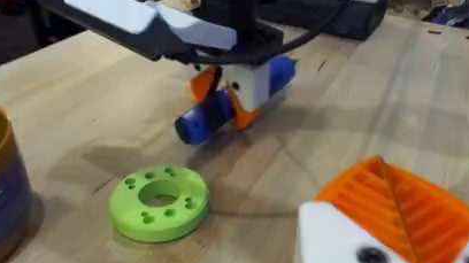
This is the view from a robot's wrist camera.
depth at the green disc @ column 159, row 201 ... 15.8 inches
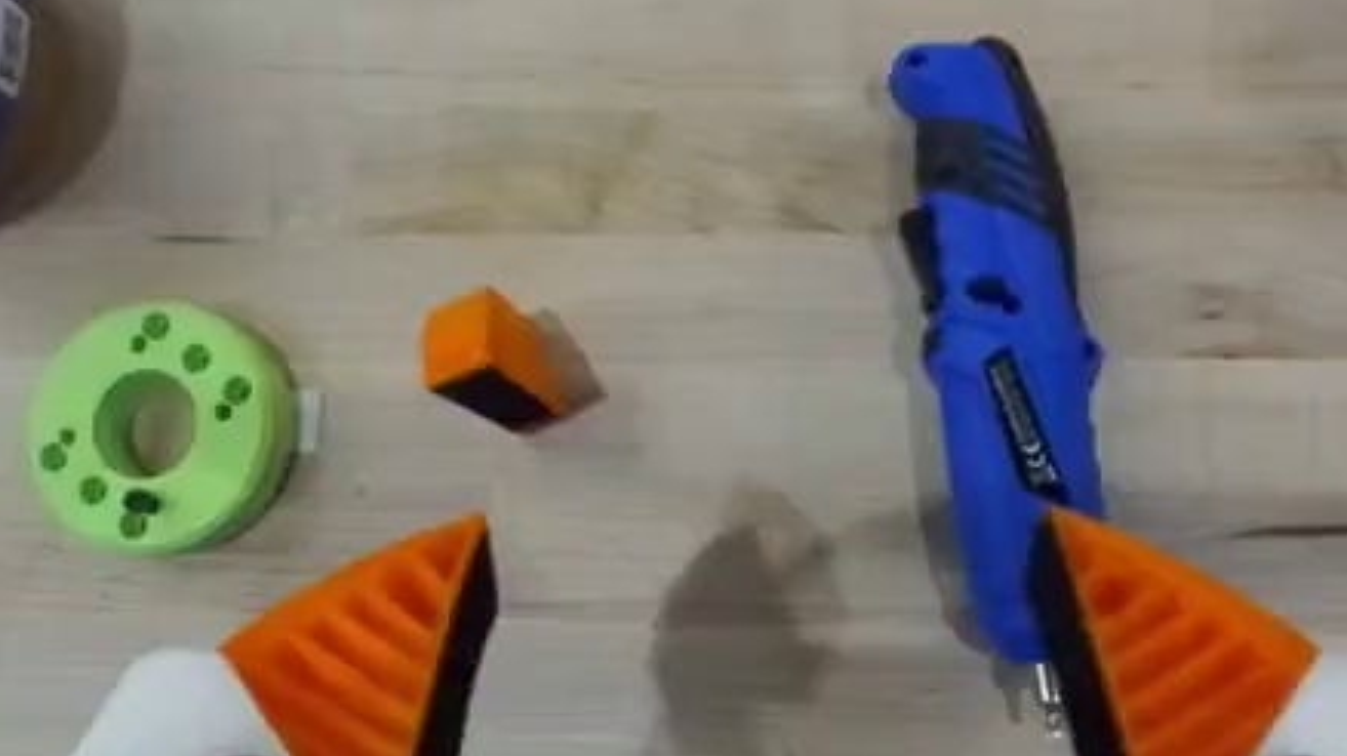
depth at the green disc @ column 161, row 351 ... 15.3 inches
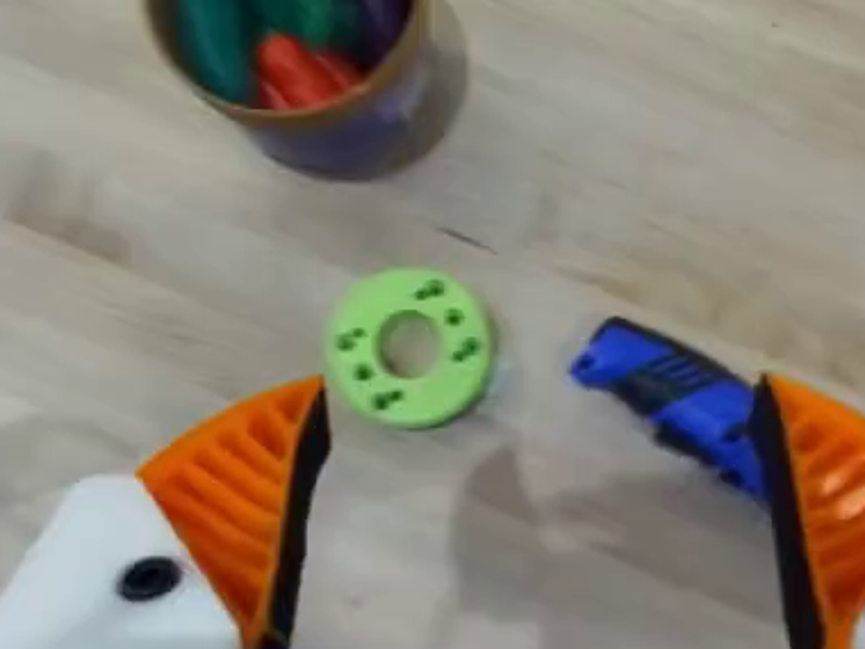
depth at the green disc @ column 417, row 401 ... 17.5 inches
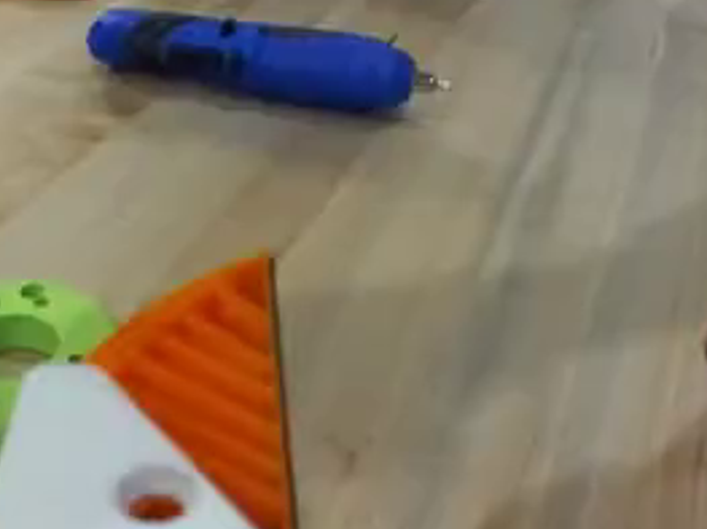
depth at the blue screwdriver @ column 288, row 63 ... 23.1 inches
